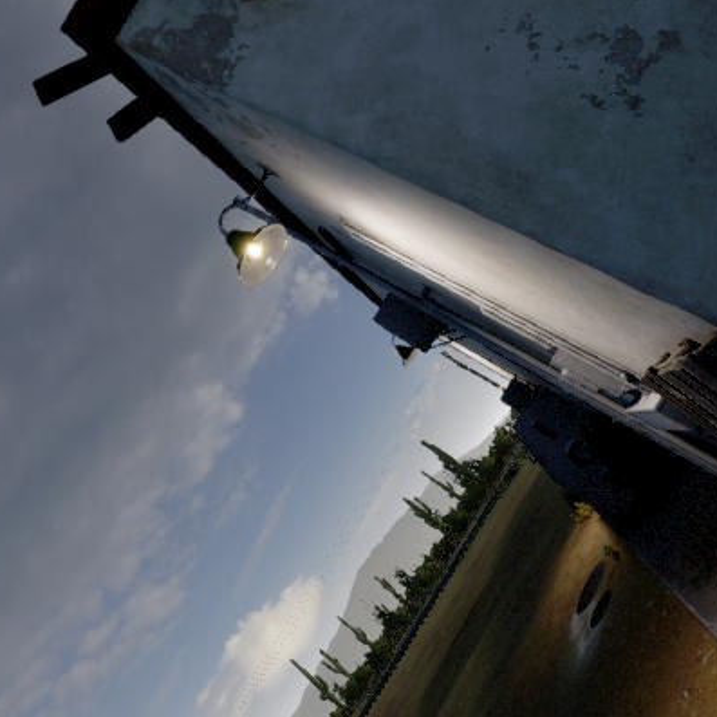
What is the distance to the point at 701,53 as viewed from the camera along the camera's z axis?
199cm

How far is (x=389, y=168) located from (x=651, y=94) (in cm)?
90

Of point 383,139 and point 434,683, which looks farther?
point 434,683

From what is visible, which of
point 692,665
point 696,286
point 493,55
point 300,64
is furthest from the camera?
point 692,665

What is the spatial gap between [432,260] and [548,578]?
8.53 meters

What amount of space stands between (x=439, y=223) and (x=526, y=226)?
0.56 meters

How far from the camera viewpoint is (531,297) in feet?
9.77

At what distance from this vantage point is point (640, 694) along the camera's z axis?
454 centimetres

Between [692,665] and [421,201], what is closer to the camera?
[421,201]

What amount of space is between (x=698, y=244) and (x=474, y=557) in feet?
89.4

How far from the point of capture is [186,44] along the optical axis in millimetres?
2502

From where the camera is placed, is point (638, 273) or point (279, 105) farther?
point (279, 105)

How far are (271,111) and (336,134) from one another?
0.33 meters

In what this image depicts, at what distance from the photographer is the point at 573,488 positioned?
7.06 m

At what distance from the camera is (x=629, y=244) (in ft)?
6.52

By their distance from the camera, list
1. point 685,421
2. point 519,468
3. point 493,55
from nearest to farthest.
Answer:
1. point 493,55
2. point 685,421
3. point 519,468

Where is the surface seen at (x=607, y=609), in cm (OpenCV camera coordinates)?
(242, 244, 628)

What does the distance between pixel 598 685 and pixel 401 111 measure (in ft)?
16.8

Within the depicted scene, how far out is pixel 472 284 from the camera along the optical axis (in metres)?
3.55

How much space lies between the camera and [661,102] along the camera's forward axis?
2005 millimetres

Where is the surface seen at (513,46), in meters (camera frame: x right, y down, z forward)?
(0.57, -1.17, 2.14)

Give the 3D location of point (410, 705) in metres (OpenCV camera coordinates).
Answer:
(1.52, 10.92, 19.71)

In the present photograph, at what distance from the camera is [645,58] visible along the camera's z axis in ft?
6.66
